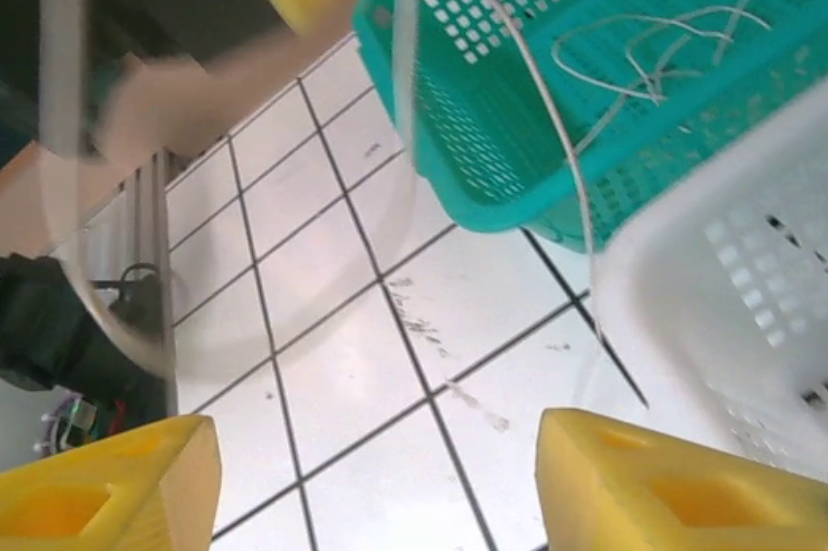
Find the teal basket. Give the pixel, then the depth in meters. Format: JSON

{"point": [491, 129], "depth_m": 0.434}

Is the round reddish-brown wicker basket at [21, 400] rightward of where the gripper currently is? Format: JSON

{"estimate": null}

